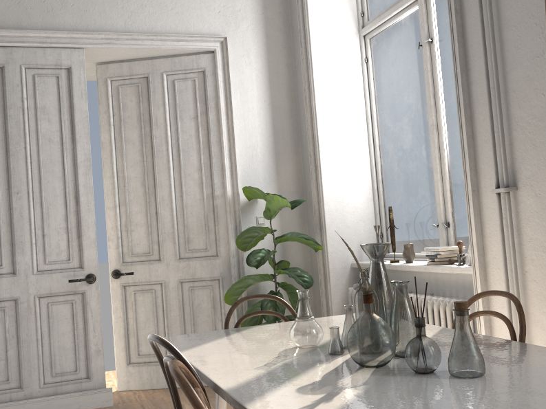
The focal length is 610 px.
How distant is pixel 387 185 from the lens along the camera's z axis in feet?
16.6

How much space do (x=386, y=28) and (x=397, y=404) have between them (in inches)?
155

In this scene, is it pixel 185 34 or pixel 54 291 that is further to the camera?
pixel 185 34

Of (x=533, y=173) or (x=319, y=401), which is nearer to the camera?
(x=319, y=401)

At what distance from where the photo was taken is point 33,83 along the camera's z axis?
4676 mm

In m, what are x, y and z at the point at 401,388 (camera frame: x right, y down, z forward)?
(0.35, 0.50, 1.68)

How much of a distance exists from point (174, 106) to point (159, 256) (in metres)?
1.29

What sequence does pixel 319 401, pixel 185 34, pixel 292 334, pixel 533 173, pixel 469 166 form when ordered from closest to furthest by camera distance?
pixel 319 401 < pixel 292 334 < pixel 533 173 < pixel 469 166 < pixel 185 34

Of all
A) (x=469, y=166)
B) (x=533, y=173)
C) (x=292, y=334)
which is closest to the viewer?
(x=292, y=334)

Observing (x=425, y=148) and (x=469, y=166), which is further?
(x=425, y=148)

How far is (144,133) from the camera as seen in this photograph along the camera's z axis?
5.20 meters

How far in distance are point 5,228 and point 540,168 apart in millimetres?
3667

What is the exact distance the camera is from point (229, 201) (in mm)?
5108

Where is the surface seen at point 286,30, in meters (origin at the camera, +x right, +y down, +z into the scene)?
(0.11, -1.54, 5.41)

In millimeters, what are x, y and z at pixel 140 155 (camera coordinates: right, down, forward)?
(-1139, -425, 5192)

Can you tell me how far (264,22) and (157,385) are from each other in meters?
3.26

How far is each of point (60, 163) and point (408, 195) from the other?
2720 mm

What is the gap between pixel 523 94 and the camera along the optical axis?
2.91m

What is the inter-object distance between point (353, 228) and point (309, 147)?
0.77m

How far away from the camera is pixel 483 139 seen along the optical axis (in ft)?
10.4

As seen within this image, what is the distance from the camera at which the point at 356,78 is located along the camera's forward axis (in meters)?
5.20

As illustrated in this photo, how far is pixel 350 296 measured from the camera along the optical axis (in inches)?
192

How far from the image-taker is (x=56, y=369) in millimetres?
4587
